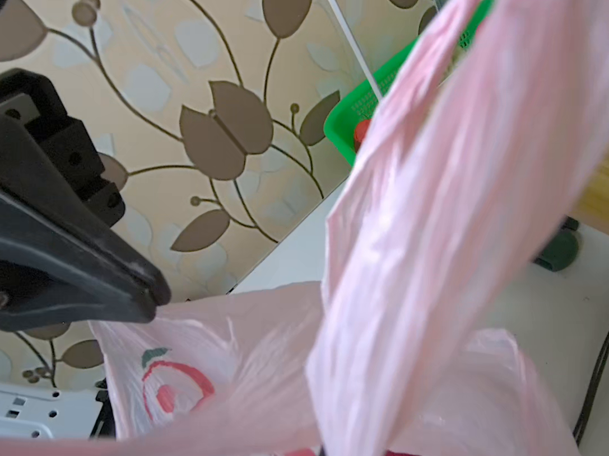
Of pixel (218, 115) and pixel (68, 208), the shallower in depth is pixel (68, 208).
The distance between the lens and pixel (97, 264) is twelve centimetres.
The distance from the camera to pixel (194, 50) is sixty centimetres.
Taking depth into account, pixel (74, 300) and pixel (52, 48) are fifty-three centimetres apart.
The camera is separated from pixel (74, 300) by fourteen centimetres.
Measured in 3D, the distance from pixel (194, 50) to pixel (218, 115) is nine centimetres.
